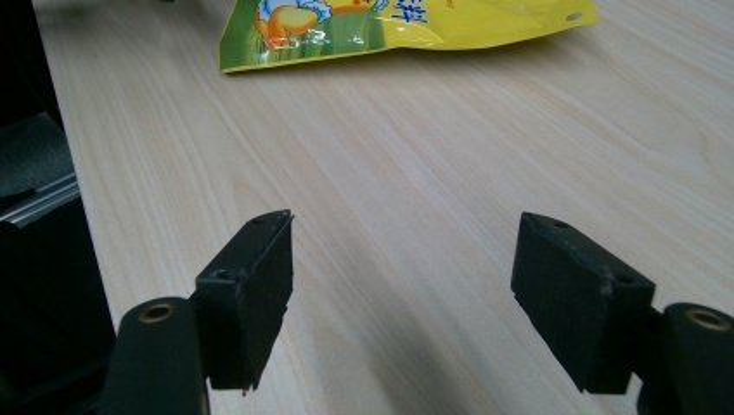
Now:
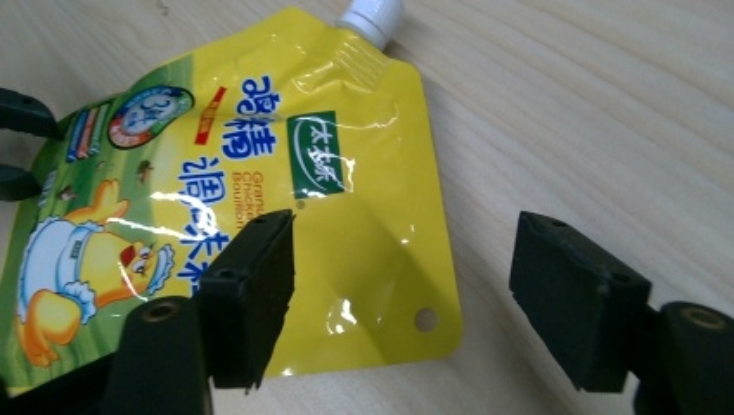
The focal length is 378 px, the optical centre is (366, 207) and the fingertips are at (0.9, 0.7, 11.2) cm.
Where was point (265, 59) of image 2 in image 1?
out of view
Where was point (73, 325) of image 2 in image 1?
[310, 23]
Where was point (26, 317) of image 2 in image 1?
[269, 19]
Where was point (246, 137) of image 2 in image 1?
out of view
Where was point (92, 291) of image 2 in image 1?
[328, 6]
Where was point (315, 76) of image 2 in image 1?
out of view
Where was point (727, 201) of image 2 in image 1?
out of view
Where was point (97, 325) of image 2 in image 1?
[330, 25]
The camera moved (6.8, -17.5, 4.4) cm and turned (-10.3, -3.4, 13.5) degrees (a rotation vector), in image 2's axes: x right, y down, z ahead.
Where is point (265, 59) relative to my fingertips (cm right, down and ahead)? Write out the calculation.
Same point in image 1: out of view, so can't triangulate
Depth ≈ 16.8 cm
Right of the camera = (x - centre x) * depth / focal length = (265 - 366) * 16.8 / 378 = -4.5 cm
Down from the camera = (y - centre y) * depth / focal length = (59 - 207) * 16.8 / 378 = -6.6 cm
Offset = (right, down, depth) - fingertips = (-4.5, -6.6, 16.8) - (0.9, 0.7, 11.2) = (-5.4, -7.3, 5.6) cm
Between the fingers? no
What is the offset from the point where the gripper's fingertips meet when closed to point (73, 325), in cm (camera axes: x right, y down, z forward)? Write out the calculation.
Same point in image 1: (310, 23)
Lens distortion: small
With the camera's turn undone = (310, 23) rotated by (10.3, 3.4, -13.5) degrees = (274, -49)
Parallax in y = -49 - 325 = -374 px
Pixels from centre = -49 - 207 = -256 px
Depth = (focal length * move down - pixels from centre * move ahead) / parallax = (378 * (-17.5) - (-256) * 4.4) / (-374) = (-6615 - (-1126.4)) / (-374) = -5488.6 / (-374) = 14.7 cm
Right of the camera ≈ -11.5 cm
Down from the camera ≈ 4.7 cm
Offset = (right, down, depth) - fingertips = (-11.5, 4.7, 14.7) - (0.9, 0.7, 11.2) = (-12.4, 4.0, 3.5) cm
Between the fingers? no
